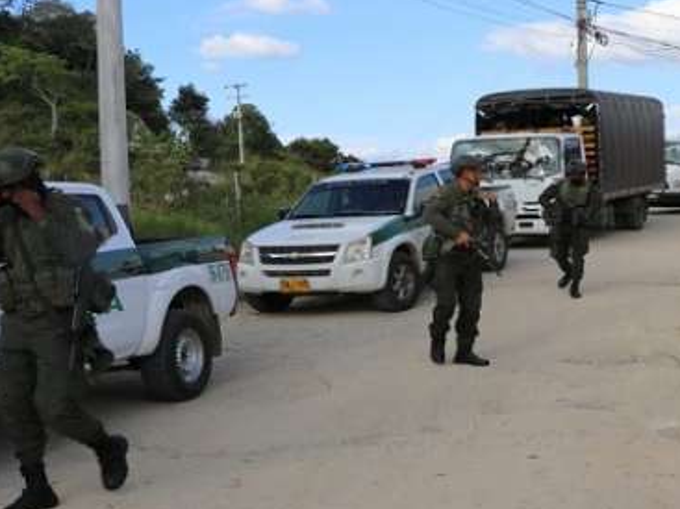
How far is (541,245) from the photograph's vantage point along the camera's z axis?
21261 millimetres

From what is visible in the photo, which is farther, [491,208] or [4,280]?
[491,208]

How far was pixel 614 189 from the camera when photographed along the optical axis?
22.0 metres

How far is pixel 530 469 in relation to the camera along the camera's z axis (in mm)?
5619

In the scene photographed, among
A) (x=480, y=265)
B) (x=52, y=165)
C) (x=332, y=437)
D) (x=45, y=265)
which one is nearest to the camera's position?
(x=45, y=265)

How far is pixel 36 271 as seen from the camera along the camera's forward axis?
16.4 feet

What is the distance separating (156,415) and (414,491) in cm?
261

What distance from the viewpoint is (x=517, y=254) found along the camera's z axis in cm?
1946

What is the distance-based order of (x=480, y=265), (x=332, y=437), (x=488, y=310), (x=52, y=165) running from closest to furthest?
(x=332, y=437), (x=480, y=265), (x=488, y=310), (x=52, y=165)

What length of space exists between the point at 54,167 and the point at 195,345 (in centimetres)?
4200

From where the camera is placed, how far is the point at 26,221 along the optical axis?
506cm

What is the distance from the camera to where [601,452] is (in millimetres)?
5909

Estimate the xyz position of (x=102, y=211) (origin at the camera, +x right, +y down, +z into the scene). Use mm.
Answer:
(-1565, -280, 7226)

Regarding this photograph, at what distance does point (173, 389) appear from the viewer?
7.60 m

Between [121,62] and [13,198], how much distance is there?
278 inches

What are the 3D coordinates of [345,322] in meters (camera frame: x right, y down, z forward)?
(0.06, 0.73, 11.62)

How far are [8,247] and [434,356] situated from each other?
14.5ft

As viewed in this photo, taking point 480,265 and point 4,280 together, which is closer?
point 4,280

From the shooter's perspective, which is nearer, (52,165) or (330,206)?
(330,206)

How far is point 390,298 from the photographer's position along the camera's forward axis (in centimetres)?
1220

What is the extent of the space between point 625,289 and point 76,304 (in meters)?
9.58

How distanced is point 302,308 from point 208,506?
7.95m

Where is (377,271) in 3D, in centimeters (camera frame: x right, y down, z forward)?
(41, 18, 1192)
